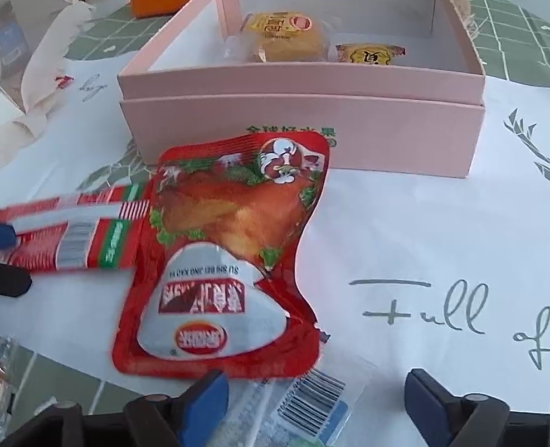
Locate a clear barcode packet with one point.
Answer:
(287, 422)

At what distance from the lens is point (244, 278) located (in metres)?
0.17

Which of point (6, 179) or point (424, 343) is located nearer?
point (424, 343)

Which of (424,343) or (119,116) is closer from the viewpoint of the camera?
(424,343)

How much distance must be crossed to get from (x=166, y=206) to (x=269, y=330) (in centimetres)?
8.3

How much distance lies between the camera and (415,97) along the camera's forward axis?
18.7cm

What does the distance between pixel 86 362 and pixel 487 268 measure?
0.20 metres

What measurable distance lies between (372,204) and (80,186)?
187 millimetres

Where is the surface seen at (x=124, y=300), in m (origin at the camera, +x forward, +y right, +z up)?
(0.193, -0.075, -0.036)

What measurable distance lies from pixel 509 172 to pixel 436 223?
6.9 cm

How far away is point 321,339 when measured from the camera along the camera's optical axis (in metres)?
0.17

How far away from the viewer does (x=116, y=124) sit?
0.975 ft

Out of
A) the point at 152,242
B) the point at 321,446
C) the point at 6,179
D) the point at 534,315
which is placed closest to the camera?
the point at 321,446

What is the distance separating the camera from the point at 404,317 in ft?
0.56

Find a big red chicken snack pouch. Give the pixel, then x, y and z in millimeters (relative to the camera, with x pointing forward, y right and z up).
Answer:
(227, 261), at (172, -20, -15)

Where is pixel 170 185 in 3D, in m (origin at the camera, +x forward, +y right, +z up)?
(0.205, -0.052, 0.020)

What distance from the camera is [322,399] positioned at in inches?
5.97

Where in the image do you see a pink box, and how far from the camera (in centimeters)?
[303,110], 20.6 centimeters

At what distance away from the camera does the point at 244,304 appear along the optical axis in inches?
6.36

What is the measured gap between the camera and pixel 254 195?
0.19 m
